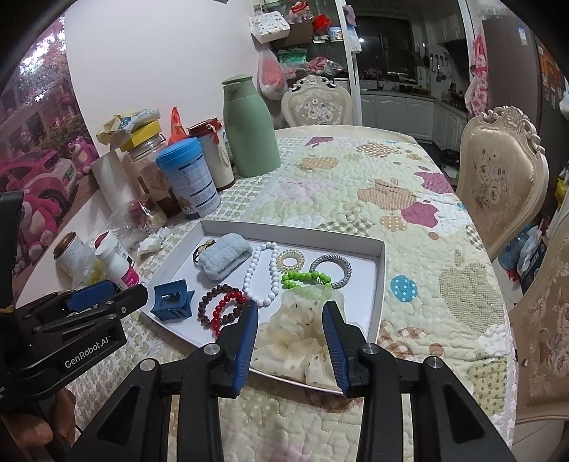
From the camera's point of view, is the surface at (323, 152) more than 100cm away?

nope

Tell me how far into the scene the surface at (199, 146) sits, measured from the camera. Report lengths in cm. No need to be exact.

Roughly 41cm from the viewpoint.

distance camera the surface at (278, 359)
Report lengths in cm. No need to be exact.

About 21cm.

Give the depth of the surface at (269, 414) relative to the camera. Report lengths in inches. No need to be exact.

Estimated at 7in.

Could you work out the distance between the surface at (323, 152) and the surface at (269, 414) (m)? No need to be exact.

Around 0.67m, point to point.

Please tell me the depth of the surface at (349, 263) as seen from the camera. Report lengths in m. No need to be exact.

Looks like 0.30m.

